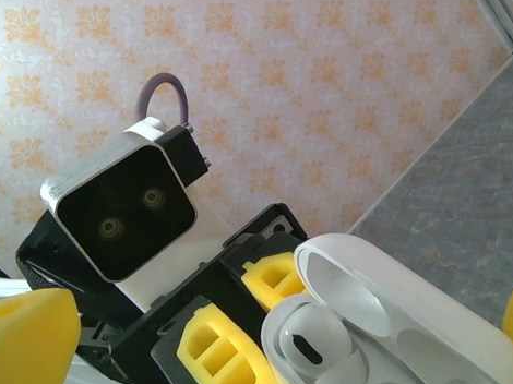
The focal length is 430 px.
Would the gripper have to move left or right to meet the white charging case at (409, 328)?
Right.
Q: fingertip offset to the half-hidden earbud at (318, 347) in gripper frame, in centimeters? No need to be exact.
1 centimetre right, then 1 centimetre down, then 0 centimetres back.
